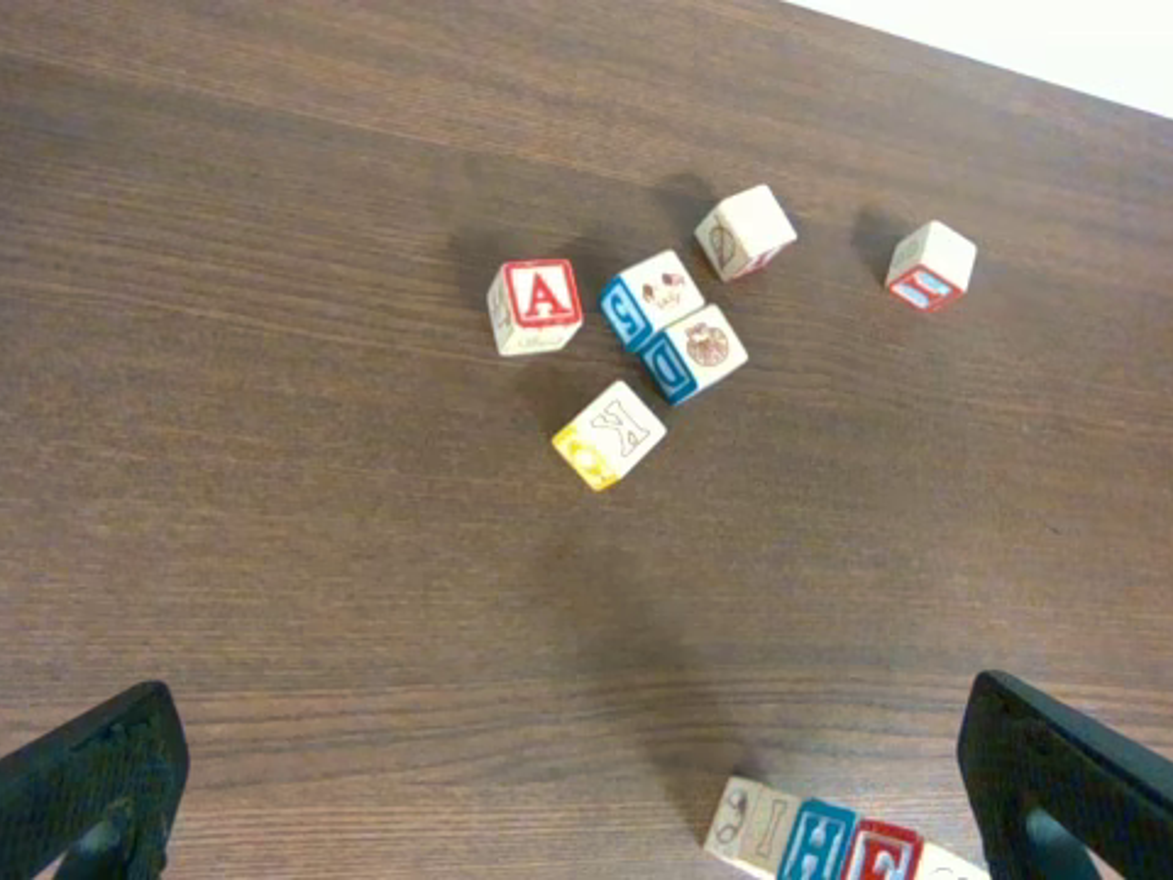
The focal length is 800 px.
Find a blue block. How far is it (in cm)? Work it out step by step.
Pixel: (617, 304)
Opposite edges: (606, 288), (643, 343)
Span in pixels = sqrt((643 - 606)**2 + (343 - 288)**2) = 66 px
Real span ~ 3.0 cm
Depth = focal length * real span / span in pixels = 800 * 3.0 / 66 = 36.4 cm
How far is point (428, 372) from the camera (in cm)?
33.9
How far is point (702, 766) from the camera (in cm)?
33.1
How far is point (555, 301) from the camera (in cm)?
33.2
